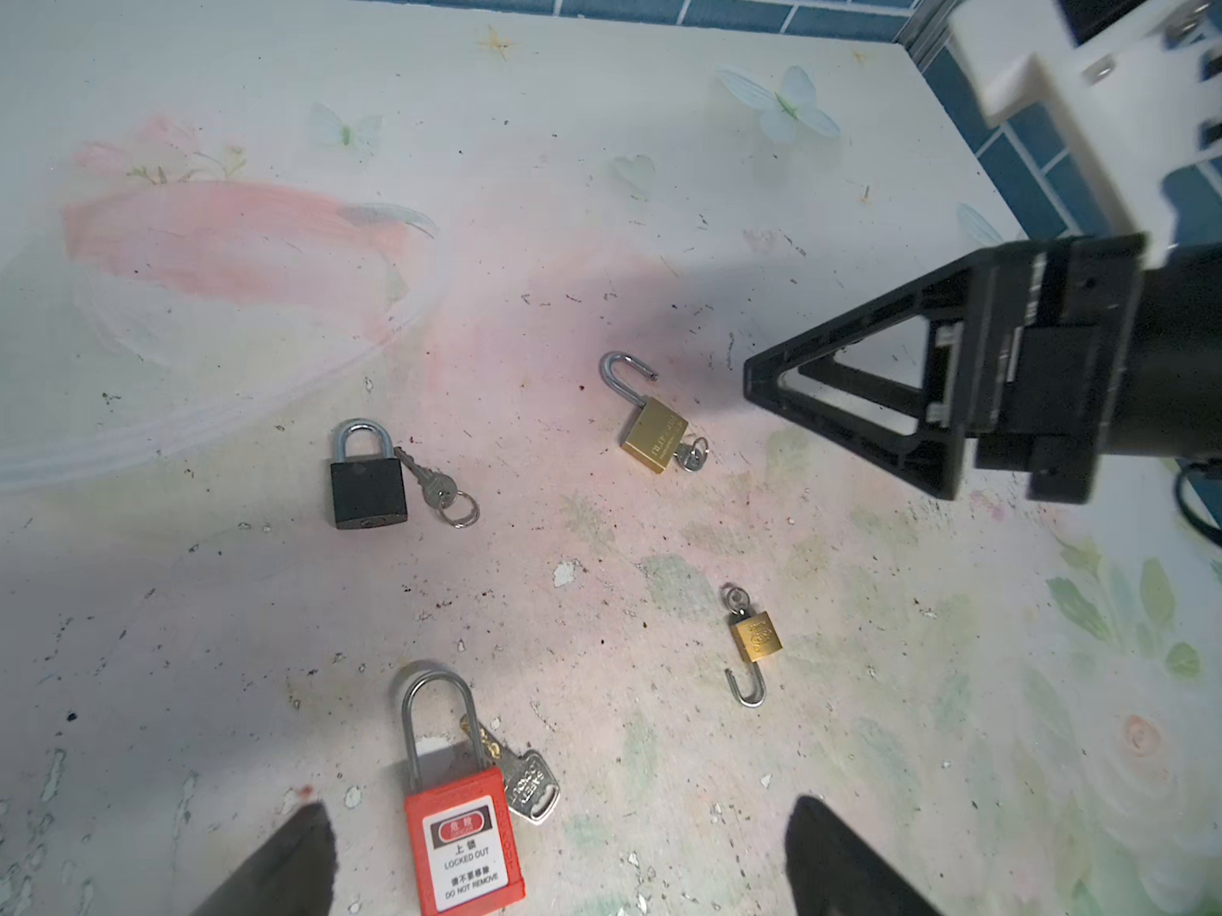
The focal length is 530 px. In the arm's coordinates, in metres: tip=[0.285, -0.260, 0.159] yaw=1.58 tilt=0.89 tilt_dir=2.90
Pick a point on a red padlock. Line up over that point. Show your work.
Red padlock: at (457, 814)
Going straight down, the gripper lands at: (455, 784)
Error right in the picture ≈ 0.001 m
Error up in the picture ≈ -0.010 m
Picture right, in the arm's axes = (cos(yaw), sin(yaw)) = (cos(1.58), sin(1.58)) = (-0.009, 1.000)
Picture up, in the arm's axes = (-sin(yaw), cos(yaw)) = (-1.000, -0.009)
Move = error right × picture right + error up × picture up = 0.001 × (-0.009, 1.000) + (-0.010) × (-1.000, -0.009) = (0.010, 0.001) m
Goal = tip + move = (0.285, -0.260) + (0.010, 0.001) = (0.295, -0.259) m
Length of the move = √(0.010² + 0.001²) = 0.010 m
Lined up before moving (within 0.02 m)? 0.010 < 0.02, so yes
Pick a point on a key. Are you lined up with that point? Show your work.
Key: at (531, 784)
Going straight down, the gripper lands at: (455, 784)
Error right in the picture ≈ 0.035 m
Error up in the picture ≈ -0.001 m
Picture right, in the arm's axes = (cos(yaw), sin(yaw)) = (cos(1.58), sin(1.58)) = (-0.009, 1.000)
Picture up, in the arm's axes = (-sin(yaw), cos(yaw)) = (-1.000, -0.009)
Move = error right × picture right + error up × picture up = 0.035 × (-0.009, 1.000) + (-0.001) × (-1.000, -0.009) = (0.001, 0.035) m
Goal = tip + move = (0.285, -0.260) + (0.001, 0.035) = (0.286, -0.225) m
Length of the move = √(0.001² + 0.035²) = 0.035 m
Lined up (within 0.02 m)? 0.035 ≥ 0.02, so no
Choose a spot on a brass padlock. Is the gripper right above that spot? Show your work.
Brass padlock: at (652, 439)
Going straight down, the gripper lands at: (455, 784)
Error right in the picture ≈ 0.103 m
Error up in the picture ≈ 0.164 m
Picture right, in the arm's axes = (cos(yaw), sin(yaw)) = (cos(1.58), sin(1.58)) = (-0.009, 1.000)
Picture up, in the arm's axes = (-sin(yaw), cos(yaw)) = (-1.000, -0.009)
Move = error right × picture right + error up × picture up = 0.103 × (-0.009, 1.000) + 0.164 × (-1.000, -0.009) = (-0.165, 0.102) m
Goal = tip + move = (0.285, -0.260) + (-0.165, 0.102) = (0.120, -0.158) m
Length of the move = √((-0.165)² + 0.102²) = 0.194 m
Lined up (within 0.02 m)? 0.194 ≥ 0.02, so no
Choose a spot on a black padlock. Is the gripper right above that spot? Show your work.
Black padlock: at (367, 478)
Going straight down, the gripper lands at: (455, 784)
Error right in the picture ≈ -0.048 m
Error up in the picture ≈ 0.122 m
Picture right, in the arm's axes = (cos(yaw), sin(yaw)) = (cos(1.58), sin(1.58)) = (-0.009, 1.000)
Picture up, in the arm's axes = (-sin(yaw), cos(yaw)) = (-1.000, -0.009)
Move = error right × picture right + error up × picture up = -0.048 × (-0.009, 1.000) + 0.122 × (-1.000, -0.009) = (-0.122, -0.049) m
Goal = tip + move = (0.285, -0.260) + (-0.122, -0.049) = (0.163, -0.309) m
Length of the move = √((-0.122)² + (-0.049)²) = 0.131 m
Lined up (within 0.02 m)? 0.131 ≥ 0.02, so no
